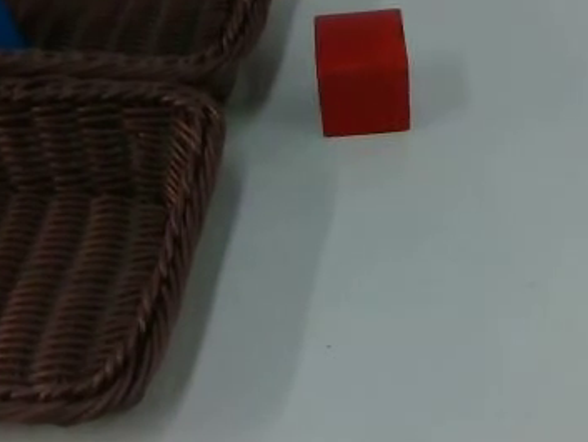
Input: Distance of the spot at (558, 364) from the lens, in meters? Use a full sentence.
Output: The estimated depth of the spot at (558, 364) from the camera is 0.459 m.
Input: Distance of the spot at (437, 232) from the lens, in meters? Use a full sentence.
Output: The estimated depth of the spot at (437, 232) from the camera is 0.522 m.
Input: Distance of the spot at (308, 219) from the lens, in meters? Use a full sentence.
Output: The estimated depth of the spot at (308, 219) from the camera is 0.539 m.
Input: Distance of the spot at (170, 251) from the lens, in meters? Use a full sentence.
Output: The estimated depth of the spot at (170, 251) from the camera is 0.450 m.
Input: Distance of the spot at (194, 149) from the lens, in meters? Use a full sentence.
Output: The estimated depth of the spot at (194, 149) from the camera is 0.491 m.
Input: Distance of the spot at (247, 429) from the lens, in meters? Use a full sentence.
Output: The estimated depth of the spot at (247, 429) from the camera is 0.456 m.
